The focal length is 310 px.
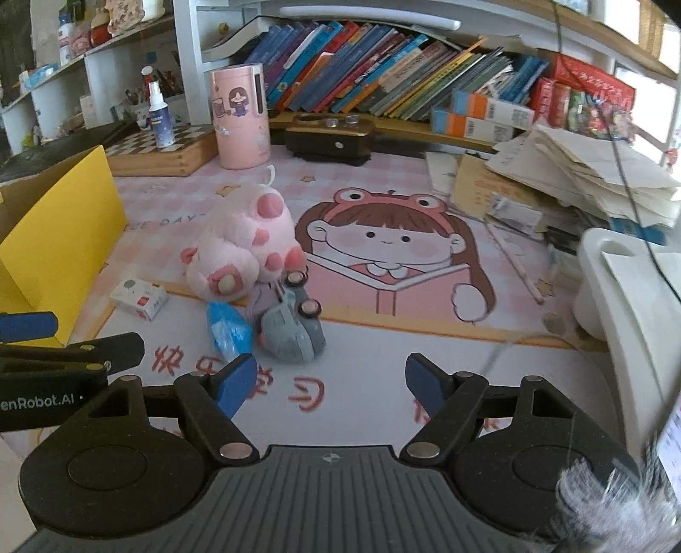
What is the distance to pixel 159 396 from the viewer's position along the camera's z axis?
0.077 metres

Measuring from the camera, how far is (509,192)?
0.382 metres

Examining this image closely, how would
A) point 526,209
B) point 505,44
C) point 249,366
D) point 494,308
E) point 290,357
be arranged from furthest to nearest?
point 505,44
point 526,209
point 494,308
point 290,357
point 249,366

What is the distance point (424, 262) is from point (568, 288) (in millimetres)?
161

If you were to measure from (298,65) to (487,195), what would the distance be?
0.414m

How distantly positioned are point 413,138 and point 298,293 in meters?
0.404

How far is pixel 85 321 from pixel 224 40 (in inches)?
20.79

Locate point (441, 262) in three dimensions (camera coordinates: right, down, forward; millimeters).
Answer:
(108, -20, 292)

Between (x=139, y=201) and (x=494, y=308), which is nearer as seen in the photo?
(x=494, y=308)

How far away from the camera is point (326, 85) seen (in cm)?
51.4

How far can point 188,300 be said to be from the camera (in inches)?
10.28

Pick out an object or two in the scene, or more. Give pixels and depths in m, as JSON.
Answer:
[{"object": "grey toy car", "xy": [294, 330], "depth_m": 0.193}]

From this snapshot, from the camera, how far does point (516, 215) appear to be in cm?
34.4

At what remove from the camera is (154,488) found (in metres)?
0.041

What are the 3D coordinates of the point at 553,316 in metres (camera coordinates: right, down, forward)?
(0.206, 0.031, 0.238)

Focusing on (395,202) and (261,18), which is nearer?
(395,202)

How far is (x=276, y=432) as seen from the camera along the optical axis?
0.592 ft

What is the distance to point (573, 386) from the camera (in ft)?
0.612
